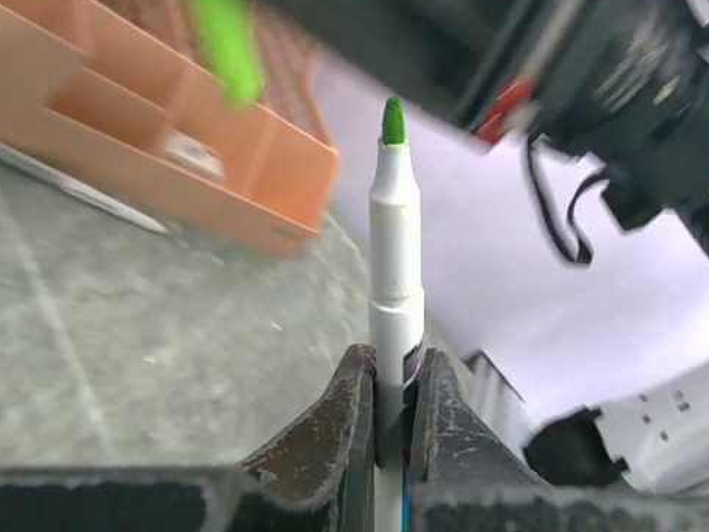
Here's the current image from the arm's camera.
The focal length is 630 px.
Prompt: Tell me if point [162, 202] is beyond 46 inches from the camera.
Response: no

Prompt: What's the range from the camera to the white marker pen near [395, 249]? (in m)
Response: around 0.107 meters

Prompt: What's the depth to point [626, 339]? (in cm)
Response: around 75.8 centimeters

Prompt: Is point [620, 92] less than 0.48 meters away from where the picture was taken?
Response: yes

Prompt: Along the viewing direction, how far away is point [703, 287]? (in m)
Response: around 0.709 meters

